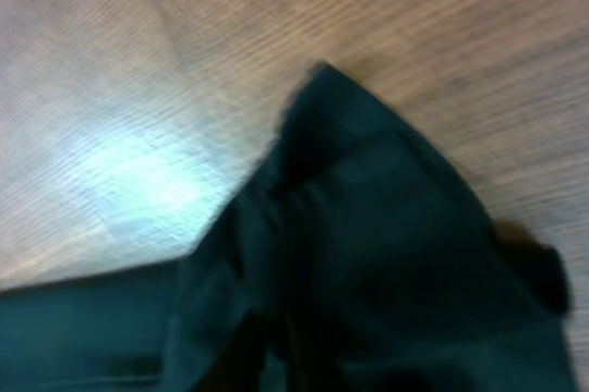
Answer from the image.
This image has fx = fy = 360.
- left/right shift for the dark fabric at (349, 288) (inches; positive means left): -1.0
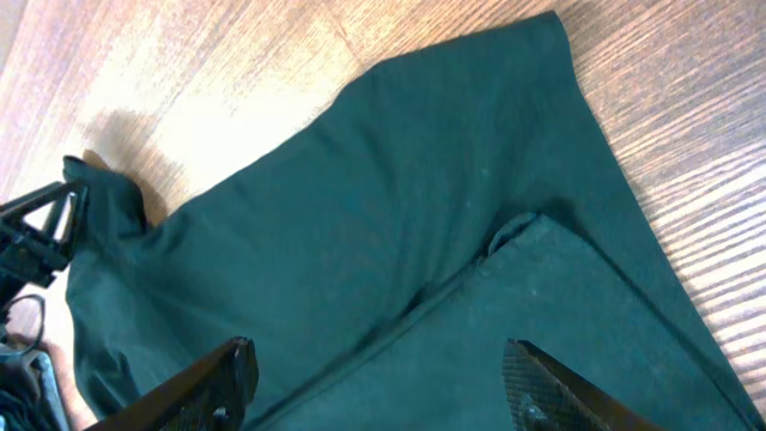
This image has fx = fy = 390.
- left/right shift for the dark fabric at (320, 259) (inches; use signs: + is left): +1.8
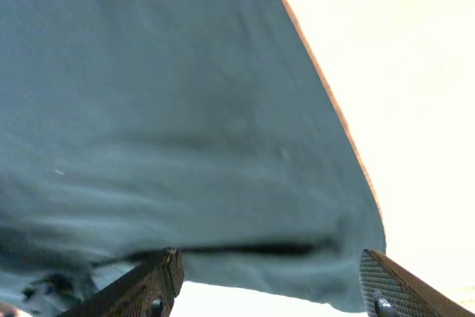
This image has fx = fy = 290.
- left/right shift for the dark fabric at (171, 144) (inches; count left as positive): +3.4
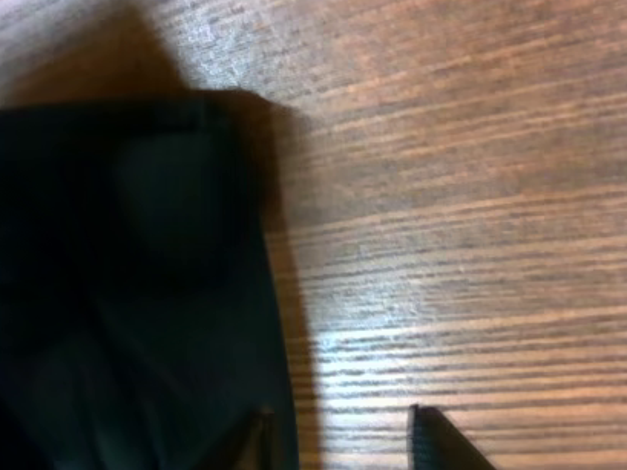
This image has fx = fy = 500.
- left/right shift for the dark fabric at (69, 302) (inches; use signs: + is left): +3.6
